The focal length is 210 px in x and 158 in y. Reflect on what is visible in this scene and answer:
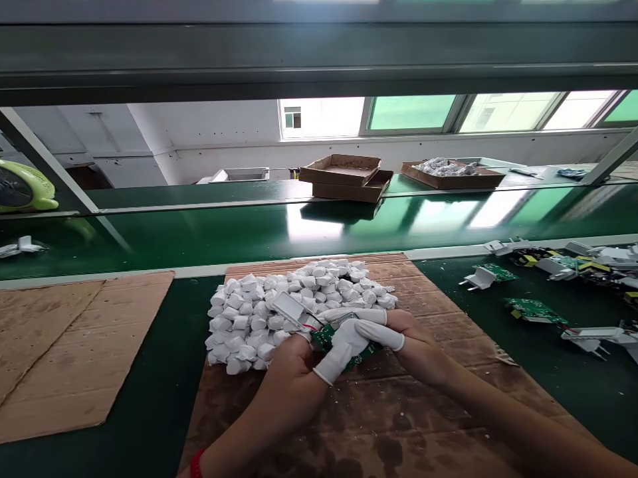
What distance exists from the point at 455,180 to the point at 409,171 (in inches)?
10.31

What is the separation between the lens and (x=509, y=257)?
1.671ft

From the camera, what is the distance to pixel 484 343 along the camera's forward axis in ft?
1.026

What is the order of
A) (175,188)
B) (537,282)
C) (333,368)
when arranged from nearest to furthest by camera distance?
(333,368) < (537,282) < (175,188)

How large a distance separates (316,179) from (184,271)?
1.977ft

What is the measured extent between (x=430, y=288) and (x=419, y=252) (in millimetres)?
134

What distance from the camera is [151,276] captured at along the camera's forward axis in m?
0.377

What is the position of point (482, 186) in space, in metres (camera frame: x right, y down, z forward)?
(0.675, -0.292, 0.969)

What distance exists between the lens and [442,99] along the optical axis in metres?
2.021

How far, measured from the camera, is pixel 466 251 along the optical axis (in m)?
0.524

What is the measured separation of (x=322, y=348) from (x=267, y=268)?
259 millimetres

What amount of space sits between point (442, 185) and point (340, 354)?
1.015m

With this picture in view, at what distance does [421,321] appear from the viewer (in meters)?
0.336

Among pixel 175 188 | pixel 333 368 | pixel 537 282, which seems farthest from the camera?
pixel 175 188

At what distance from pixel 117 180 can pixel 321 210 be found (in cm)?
182.4

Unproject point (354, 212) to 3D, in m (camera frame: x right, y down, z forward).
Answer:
(0.130, -0.132, 0.810)

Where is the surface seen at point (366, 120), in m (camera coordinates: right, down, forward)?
(0.421, -1.429, 1.944)

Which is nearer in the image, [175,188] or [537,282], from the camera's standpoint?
[537,282]

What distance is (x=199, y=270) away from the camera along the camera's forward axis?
40.7cm

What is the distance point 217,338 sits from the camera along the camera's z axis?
0.797 ft

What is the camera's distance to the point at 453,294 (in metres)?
0.394
